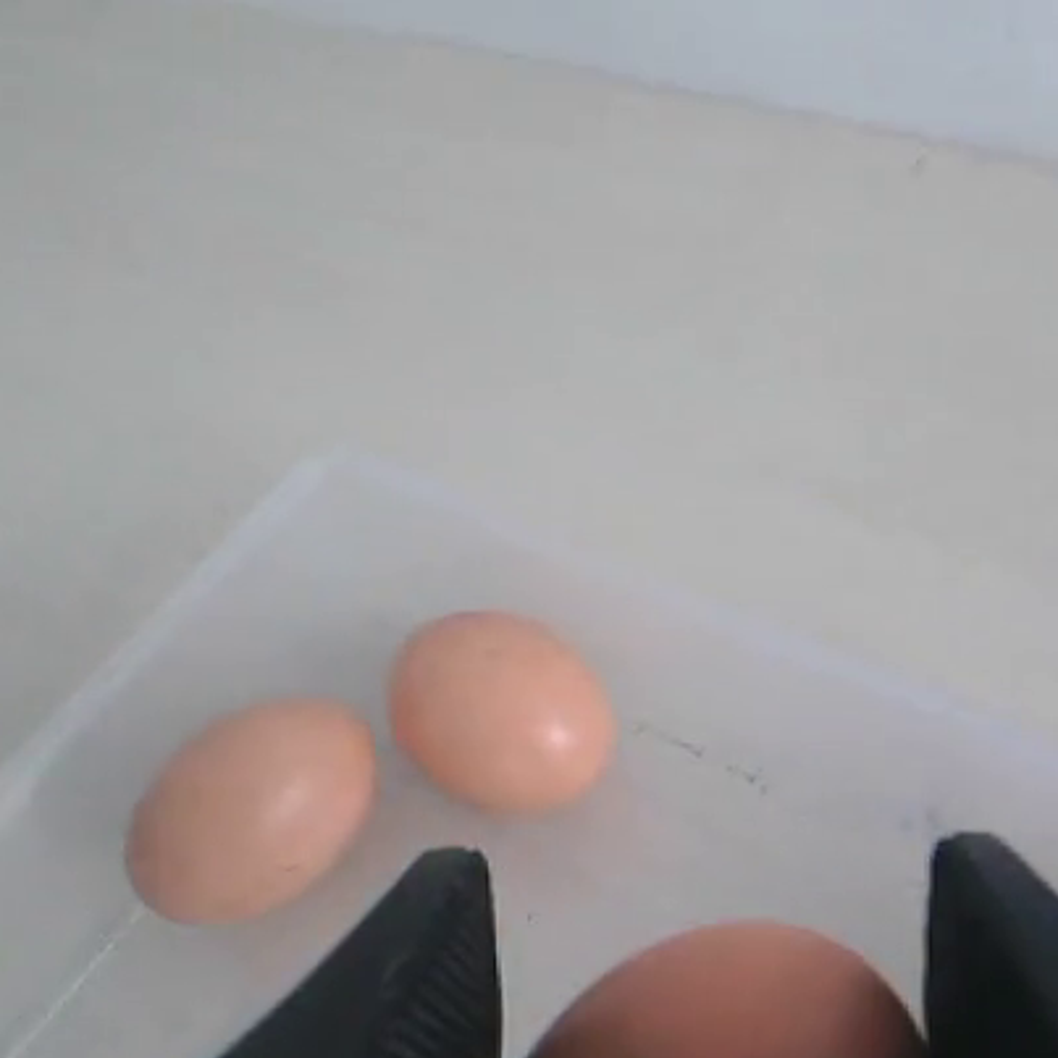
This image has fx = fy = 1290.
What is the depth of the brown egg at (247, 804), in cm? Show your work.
Physical span ~ 4.2 cm
Edge pixels: (187, 744), (318, 876)
Apparent span = sqrt((318 - 187)**2 + (876 - 744)**2) = 186 px
Distance from the camera = focal length * physical span / apparent span = 1290 * 4.2 / 186 = 29.1 cm
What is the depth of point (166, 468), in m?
0.41
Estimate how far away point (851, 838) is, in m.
0.30
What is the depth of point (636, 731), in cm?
32.2
